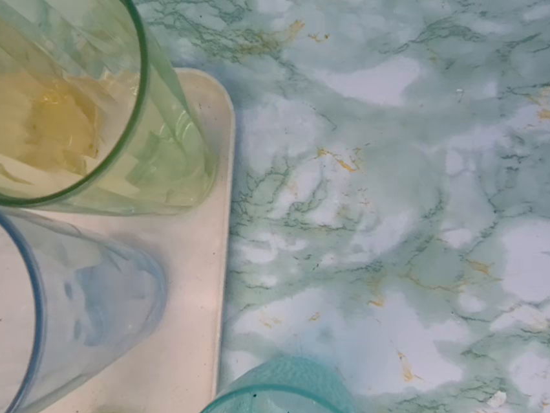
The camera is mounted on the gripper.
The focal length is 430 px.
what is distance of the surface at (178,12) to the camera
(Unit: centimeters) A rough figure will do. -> 30 cm
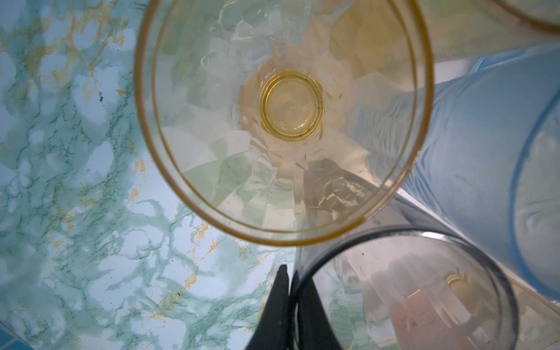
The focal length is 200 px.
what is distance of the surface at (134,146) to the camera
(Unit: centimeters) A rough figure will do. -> 20 cm
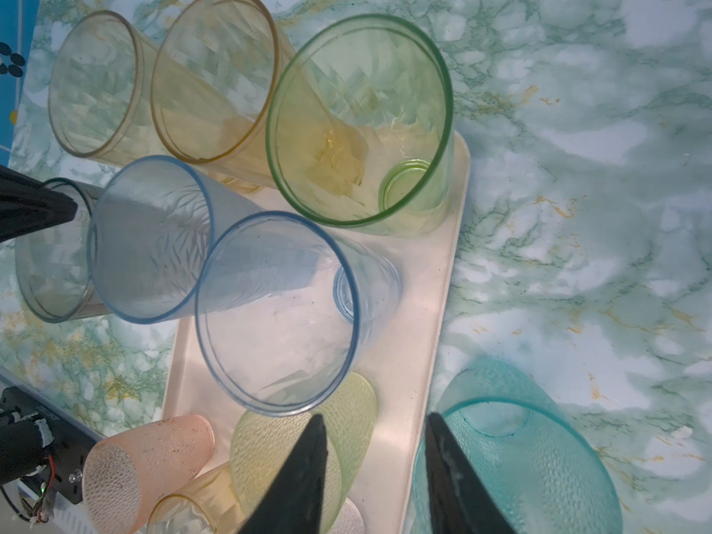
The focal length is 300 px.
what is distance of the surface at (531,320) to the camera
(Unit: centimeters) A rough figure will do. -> 22 cm
